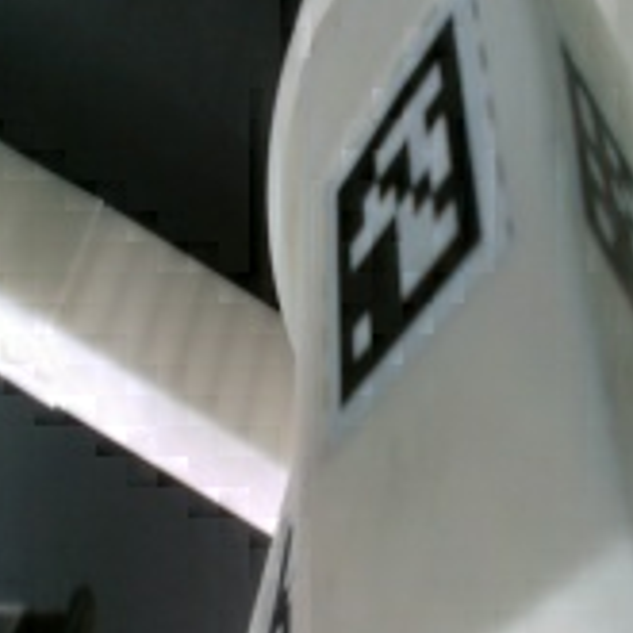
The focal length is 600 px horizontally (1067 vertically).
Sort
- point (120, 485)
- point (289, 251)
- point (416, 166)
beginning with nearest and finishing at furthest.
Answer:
point (416, 166) → point (289, 251) → point (120, 485)

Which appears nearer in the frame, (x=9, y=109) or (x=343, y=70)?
(x=343, y=70)

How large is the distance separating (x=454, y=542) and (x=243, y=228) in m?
0.129

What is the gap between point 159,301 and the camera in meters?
0.172

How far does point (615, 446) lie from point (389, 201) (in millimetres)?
32

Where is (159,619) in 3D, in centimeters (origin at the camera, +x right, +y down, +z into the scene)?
(-7.3, 7.9, 27.9)

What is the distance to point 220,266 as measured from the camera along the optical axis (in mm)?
180

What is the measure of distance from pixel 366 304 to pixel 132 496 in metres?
0.197

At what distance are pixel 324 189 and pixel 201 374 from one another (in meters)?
0.092

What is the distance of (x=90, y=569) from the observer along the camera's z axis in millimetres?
275

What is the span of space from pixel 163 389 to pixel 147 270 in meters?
0.024

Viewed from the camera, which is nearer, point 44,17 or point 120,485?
point 44,17

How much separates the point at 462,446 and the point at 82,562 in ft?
0.847

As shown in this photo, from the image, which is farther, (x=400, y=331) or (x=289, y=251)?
(x=289, y=251)

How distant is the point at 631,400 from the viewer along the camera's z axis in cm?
4.7

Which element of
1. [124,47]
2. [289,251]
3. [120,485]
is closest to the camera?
[289,251]

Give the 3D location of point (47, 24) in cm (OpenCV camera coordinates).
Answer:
(-7.1, -4.3, 16.0)

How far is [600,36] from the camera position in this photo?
6.9cm

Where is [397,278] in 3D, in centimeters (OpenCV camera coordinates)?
(0.9, -0.2, 6.5)

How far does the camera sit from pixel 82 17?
0.515 ft

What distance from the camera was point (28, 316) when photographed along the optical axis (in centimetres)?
16.1

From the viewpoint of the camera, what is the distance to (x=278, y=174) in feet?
0.401

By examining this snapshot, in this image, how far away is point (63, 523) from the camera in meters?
0.265
